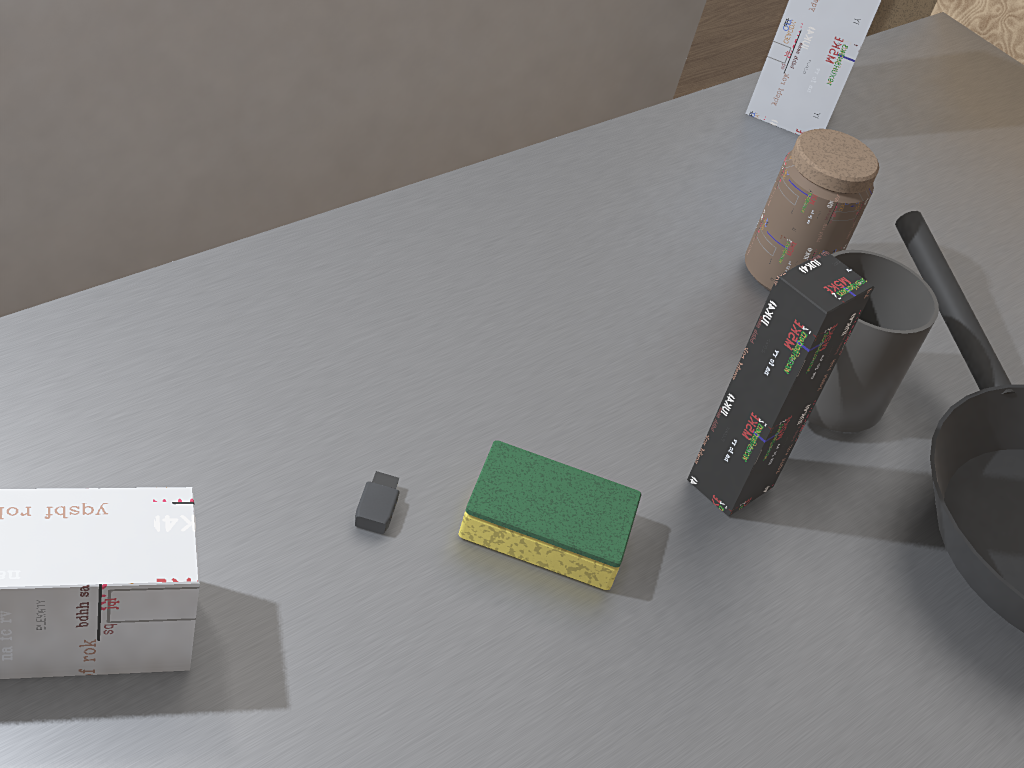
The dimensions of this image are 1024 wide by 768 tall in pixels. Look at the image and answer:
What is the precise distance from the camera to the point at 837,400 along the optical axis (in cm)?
103.8

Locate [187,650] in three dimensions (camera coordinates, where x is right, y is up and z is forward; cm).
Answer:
(-17.4, -14.3, 78.5)

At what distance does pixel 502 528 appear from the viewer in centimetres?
89.2

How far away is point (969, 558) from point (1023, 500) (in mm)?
121

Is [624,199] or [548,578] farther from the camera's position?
[624,199]

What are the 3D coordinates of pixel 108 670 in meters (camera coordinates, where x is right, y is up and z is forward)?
(-0.216, -0.153, 0.784)

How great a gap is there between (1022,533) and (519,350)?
1.222 ft

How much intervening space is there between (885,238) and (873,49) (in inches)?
12.96

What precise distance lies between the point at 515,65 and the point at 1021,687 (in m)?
0.997

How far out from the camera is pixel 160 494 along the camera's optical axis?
30.76 inches

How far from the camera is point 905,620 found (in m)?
0.940

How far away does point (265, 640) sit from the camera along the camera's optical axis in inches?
32.45

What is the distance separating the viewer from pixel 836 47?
1277mm

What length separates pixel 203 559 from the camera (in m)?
0.855

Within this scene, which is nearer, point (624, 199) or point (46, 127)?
point (624, 199)

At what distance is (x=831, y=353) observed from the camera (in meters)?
0.902
